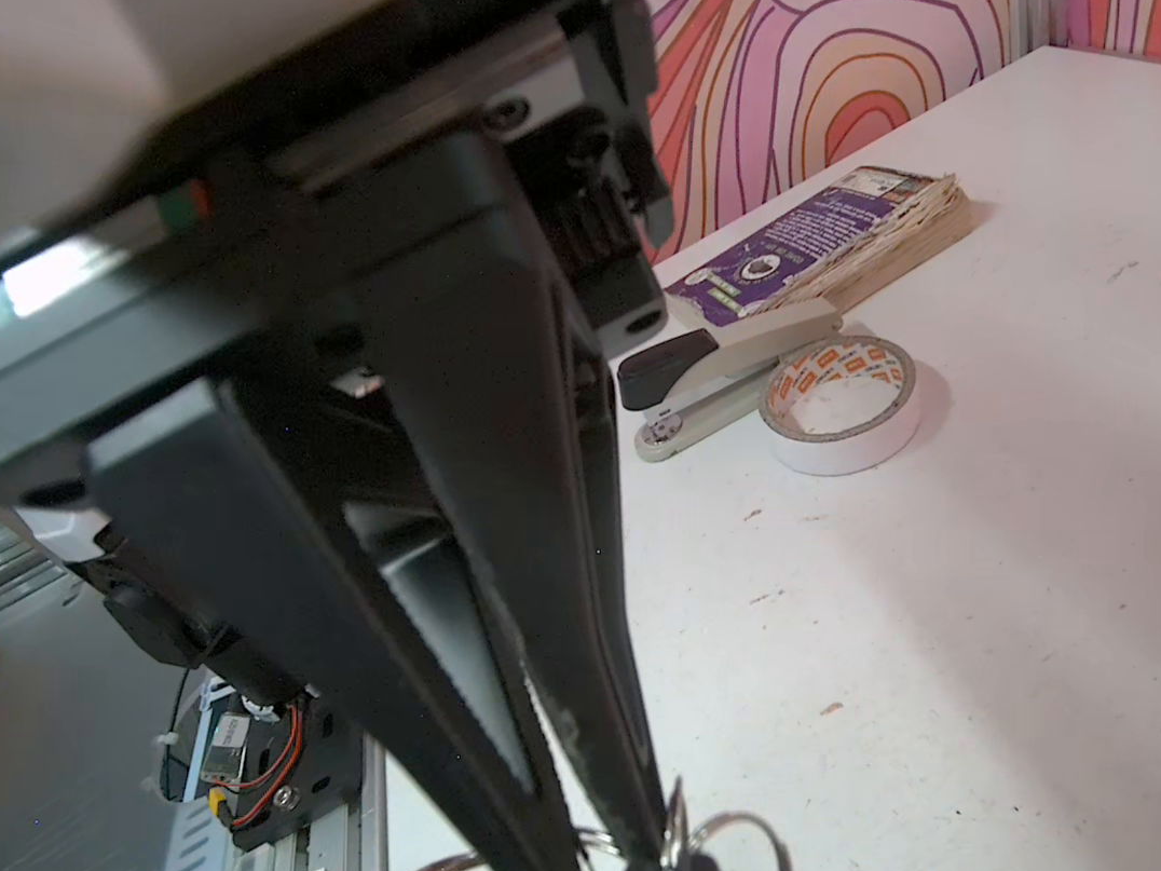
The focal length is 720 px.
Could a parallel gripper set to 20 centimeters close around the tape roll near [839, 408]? yes
